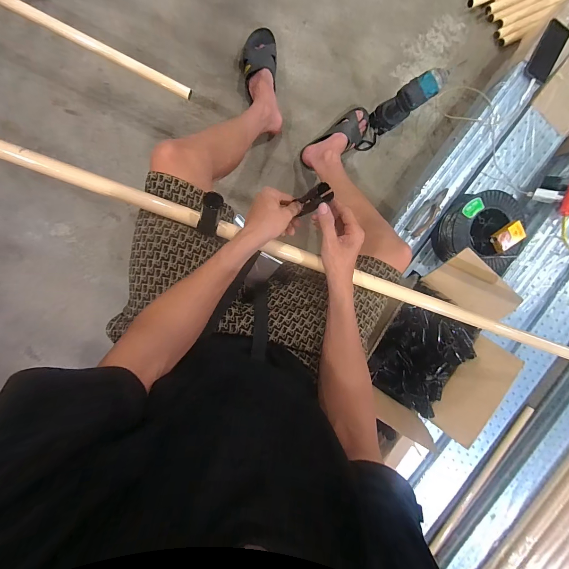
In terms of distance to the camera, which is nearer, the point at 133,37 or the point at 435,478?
the point at 133,37

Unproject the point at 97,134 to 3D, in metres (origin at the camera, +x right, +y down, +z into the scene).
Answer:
(-0.544, -0.443, 0.833)

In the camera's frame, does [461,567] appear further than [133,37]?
Yes

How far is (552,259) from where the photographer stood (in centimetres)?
98.2

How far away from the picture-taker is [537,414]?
3.850 ft

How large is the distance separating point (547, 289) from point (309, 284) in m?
1.005

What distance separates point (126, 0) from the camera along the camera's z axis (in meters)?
0.745

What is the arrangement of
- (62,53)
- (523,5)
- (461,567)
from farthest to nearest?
(461,567)
(523,5)
(62,53)

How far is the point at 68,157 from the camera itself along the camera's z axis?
2.712 ft

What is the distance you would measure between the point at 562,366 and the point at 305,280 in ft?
4.210

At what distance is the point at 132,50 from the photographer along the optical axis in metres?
0.796

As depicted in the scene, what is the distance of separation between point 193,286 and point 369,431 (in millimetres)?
323

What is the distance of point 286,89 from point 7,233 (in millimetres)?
902

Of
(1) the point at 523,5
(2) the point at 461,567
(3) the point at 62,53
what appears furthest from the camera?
(2) the point at 461,567

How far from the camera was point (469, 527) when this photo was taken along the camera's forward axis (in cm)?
118.0

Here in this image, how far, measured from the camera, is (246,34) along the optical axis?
805 mm

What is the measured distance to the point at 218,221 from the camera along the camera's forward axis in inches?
18.85

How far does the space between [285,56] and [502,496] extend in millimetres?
1772

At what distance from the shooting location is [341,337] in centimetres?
46.4

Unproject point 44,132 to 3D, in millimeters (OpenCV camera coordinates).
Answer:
(-668, -427, 795)

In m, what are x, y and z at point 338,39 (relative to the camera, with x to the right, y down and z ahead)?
(0.167, -0.753, 0.847)

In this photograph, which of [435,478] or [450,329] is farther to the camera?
[435,478]

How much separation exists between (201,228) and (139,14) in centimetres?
74.2
